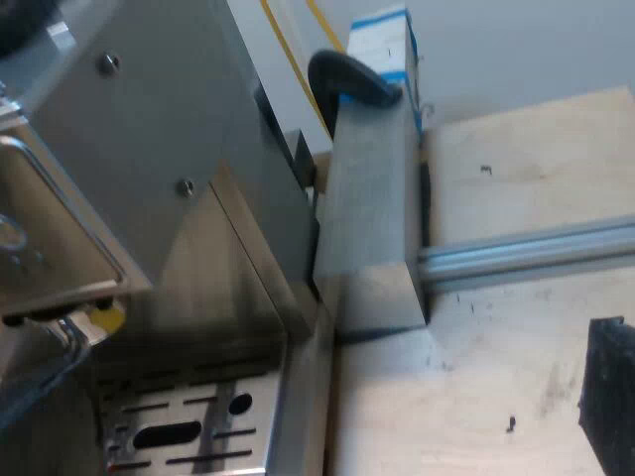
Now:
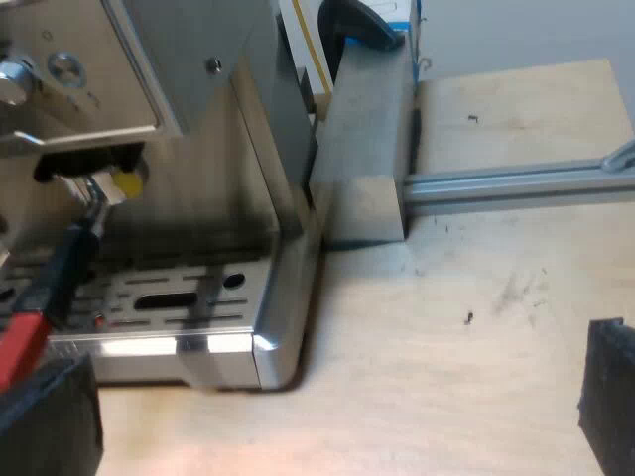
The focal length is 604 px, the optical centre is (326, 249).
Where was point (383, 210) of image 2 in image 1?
[398, 297]
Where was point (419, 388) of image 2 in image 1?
out of view
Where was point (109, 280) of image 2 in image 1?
[105, 409]
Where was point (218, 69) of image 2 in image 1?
[190, 191]
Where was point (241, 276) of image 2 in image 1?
[248, 397]
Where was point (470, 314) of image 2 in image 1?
[512, 420]
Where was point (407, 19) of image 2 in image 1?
[403, 67]
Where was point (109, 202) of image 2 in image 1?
[89, 341]
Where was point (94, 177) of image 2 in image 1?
[68, 316]
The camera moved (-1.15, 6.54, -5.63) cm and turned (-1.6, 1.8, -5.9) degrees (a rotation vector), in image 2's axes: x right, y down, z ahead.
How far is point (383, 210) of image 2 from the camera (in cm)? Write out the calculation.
Match in image 1: (398, 297)
Lens distortion: small
Corrected for the turn = (398, 297) rotated by (1.6, -1.8, 5.9) degrees = (374, 286)
Shift in y = 286 - 210 = 76 px
Pixels from centre = 286 - 249 = 37 px
Depth = (focal length · move down - pixels from centre · move ahead) / shift = (604 · 6.54 - 37 · (-5.63)) / 76 = (3950.16 - (-208.31)) / 76 = 4158.47 / 76 = 54.7 cm
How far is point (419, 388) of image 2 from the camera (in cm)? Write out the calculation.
Match in image 1: out of view, so can't triangulate
Depth by eye ≈ 45.1 cm
